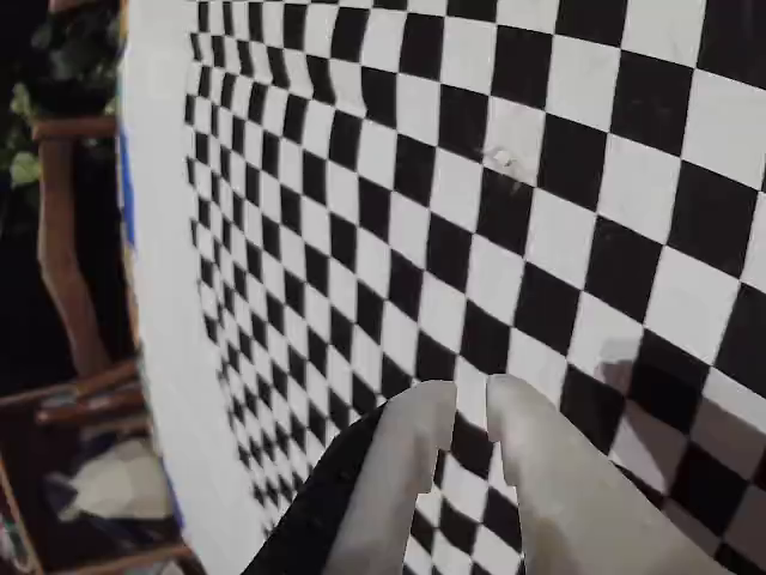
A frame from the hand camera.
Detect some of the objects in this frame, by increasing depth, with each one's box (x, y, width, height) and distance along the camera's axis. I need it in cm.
- wooden chair: [34, 116, 82, 260], 72.8 cm
- green potted plant: [0, 0, 120, 241], 81.4 cm

